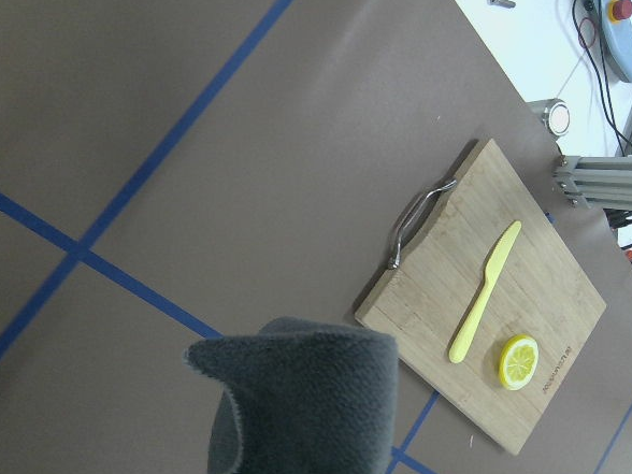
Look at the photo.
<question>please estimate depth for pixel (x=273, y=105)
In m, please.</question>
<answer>0.423 meters</answer>
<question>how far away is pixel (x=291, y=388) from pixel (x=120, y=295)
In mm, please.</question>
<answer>288 millimeters</answer>
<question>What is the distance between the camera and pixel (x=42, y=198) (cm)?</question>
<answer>35.0 centimeters</answer>
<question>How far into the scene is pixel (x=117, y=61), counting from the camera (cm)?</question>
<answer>36.2 centimeters</answer>
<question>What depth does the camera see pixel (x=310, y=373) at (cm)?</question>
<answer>13.1 centimeters</answer>
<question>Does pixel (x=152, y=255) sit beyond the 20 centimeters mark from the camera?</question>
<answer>Yes</answer>
